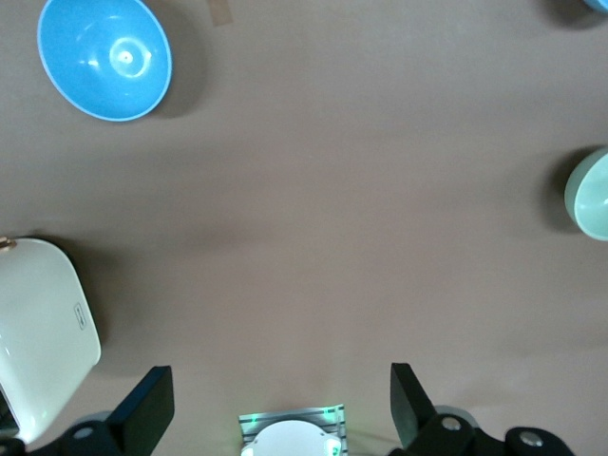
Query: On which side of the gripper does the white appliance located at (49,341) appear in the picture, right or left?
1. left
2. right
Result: 1. left
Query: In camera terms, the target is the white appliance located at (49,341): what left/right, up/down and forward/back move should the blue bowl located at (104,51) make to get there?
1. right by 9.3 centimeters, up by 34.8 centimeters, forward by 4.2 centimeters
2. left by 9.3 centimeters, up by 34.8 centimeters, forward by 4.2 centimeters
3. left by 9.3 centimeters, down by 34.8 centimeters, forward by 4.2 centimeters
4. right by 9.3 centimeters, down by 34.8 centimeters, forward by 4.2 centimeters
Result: 3. left by 9.3 centimeters, down by 34.8 centimeters, forward by 4.2 centimeters
